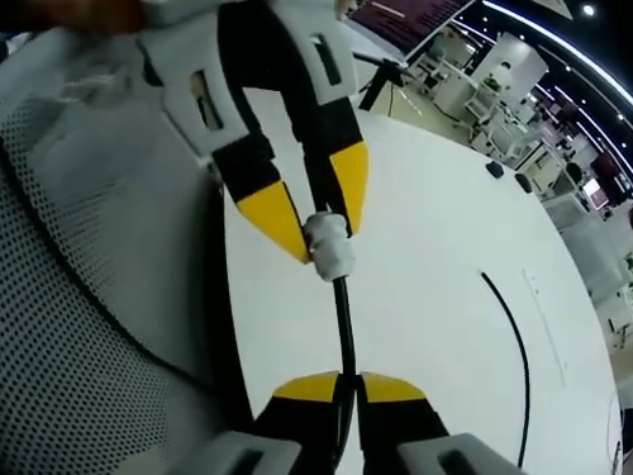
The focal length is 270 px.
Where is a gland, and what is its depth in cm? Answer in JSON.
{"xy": [328, 247], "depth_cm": 11.4}
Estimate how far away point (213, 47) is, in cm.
6.3
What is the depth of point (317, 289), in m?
0.27
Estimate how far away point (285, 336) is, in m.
0.23
